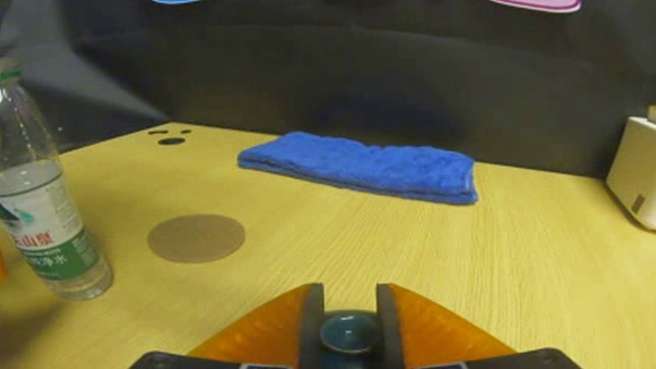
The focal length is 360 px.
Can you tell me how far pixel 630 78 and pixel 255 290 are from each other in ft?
2.011

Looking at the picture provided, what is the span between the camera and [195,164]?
1.676 ft

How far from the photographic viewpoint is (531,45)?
434 millimetres

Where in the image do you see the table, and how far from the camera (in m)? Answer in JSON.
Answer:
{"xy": [573, 272], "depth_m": 0.263}

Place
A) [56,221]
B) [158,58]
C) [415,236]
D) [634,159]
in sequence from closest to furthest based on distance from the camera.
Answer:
1. [56,221]
2. [415,236]
3. [634,159]
4. [158,58]

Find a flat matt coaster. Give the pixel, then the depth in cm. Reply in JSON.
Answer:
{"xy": [197, 237], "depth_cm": 31.8}

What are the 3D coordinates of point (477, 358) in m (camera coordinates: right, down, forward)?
(0.041, 0.055, 0.083)

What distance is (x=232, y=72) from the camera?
25.18 inches

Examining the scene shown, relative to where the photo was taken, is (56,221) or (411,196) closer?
(56,221)

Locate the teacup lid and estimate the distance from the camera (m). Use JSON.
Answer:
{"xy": [349, 334], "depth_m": 0.115}

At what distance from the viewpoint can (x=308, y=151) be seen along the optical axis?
53.2 cm

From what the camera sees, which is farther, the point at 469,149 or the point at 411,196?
the point at 469,149

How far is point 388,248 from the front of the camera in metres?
0.314

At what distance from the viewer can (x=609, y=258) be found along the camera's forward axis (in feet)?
0.913

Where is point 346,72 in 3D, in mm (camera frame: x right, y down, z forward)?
(30, -211, 568)

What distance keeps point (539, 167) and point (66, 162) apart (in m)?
0.818

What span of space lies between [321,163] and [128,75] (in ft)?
1.749

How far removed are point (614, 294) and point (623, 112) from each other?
39.4cm

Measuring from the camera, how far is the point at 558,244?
313 millimetres

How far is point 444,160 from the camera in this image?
1.662 ft
